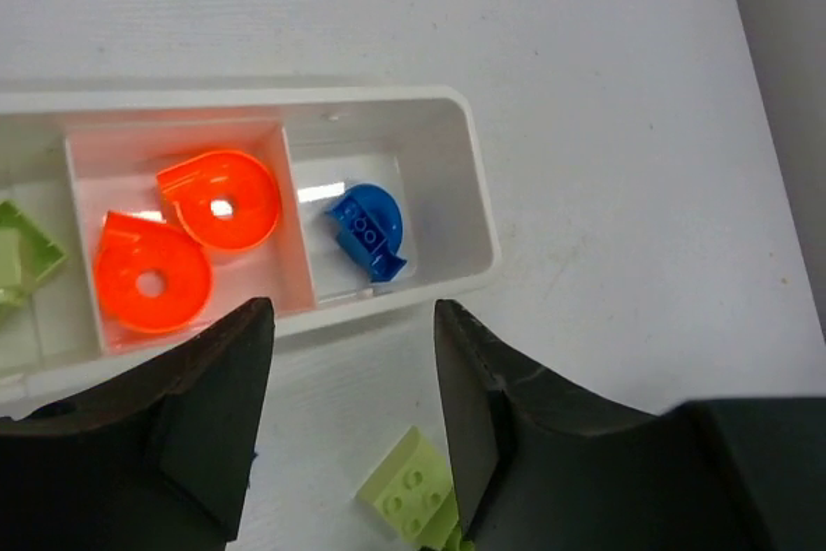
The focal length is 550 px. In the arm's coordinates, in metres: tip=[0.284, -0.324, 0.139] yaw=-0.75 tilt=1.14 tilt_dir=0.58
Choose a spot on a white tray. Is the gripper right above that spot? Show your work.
White tray: at (480, 204)
Going straight down, the gripper lands at: (283, 324)
Offset right in the image ≈ 0.098 m
Offset up in the image ≈ 0.060 m
Image right, in the arm's axes = (cos(yaw), sin(yaw)) = (cos(-0.75), sin(-0.75)) = (0.732, -0.682)
Image up, in the arm's axes = (-sin(yaw), cos(yaw)) = (0.682, 0.732)
Move = offset right × image right + offset up × image up = 0.098 × (0.732, -0.682) + 0.060 × (0.682, 0.732) = (0.113, -0.023) m
Goal = tip + move = (0.284, -0.324) + (0.113, -0.023) = (0.397, -0.347) m
Distance to move = √(0.113² + (-0.023)²) = 0.115 m
Lined up (within 0.02 m)? 0.115 ≥ 0.02, so no
